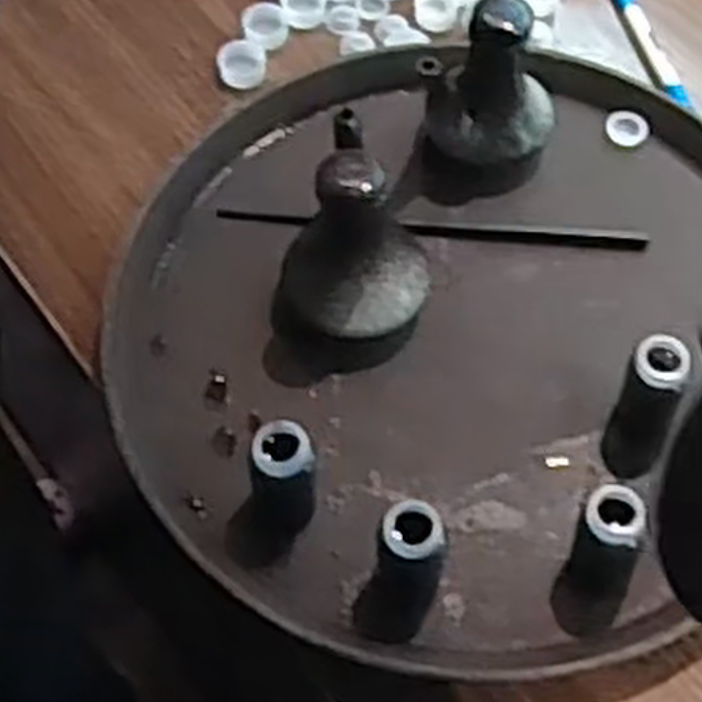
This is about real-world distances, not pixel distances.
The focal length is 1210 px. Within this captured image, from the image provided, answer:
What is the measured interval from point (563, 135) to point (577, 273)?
8.6 cm

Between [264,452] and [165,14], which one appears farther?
[165,14]

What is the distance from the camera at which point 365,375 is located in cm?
58.2

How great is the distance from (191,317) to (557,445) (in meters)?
0.187

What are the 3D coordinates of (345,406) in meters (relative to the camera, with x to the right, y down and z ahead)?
(-0.002, 0.026, 0.574)

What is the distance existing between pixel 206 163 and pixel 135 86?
3.26 inches

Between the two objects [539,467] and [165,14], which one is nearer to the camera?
[539,467]

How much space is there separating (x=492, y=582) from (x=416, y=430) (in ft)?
0.258

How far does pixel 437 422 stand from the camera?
570 mm

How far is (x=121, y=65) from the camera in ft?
2.250

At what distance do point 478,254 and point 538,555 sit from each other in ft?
0.533

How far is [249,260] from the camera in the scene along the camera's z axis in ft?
2.023

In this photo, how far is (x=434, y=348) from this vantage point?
59.0cm

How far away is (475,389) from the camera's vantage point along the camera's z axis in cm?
57.8

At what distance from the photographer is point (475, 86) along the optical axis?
1.984ft

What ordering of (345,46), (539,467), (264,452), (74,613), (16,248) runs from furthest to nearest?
(74,613), (345,46), (16,248), (539,467), (264,452)

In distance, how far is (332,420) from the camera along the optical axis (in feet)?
1.868

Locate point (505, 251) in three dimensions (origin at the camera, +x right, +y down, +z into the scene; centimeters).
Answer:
(8.0, -5.1, 62.0)

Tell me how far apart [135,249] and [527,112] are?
213mm

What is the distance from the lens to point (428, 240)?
2.030 feet

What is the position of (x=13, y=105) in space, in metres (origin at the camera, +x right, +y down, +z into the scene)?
(-0.186, -0.136, 0.672)

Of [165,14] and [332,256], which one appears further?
[165,14]

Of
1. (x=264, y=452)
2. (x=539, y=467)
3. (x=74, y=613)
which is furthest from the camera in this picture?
(x=74, y=613)
